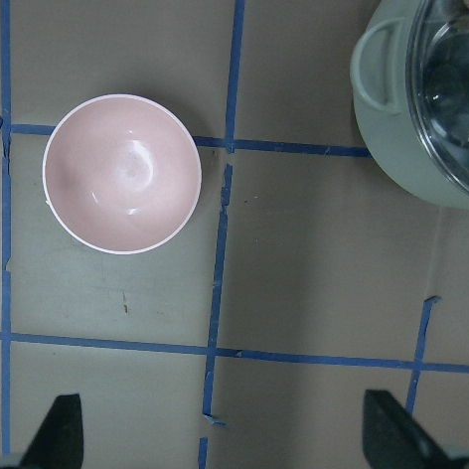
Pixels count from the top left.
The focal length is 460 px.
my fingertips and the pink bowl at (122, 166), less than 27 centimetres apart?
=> nope
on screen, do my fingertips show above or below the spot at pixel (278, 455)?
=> above
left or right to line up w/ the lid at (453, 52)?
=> right
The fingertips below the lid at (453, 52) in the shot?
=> yep
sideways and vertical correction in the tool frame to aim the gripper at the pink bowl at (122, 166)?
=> 7.7 centimetres to the left and 10.0 centimetres up
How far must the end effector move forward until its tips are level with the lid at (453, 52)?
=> 28.7 centimetres
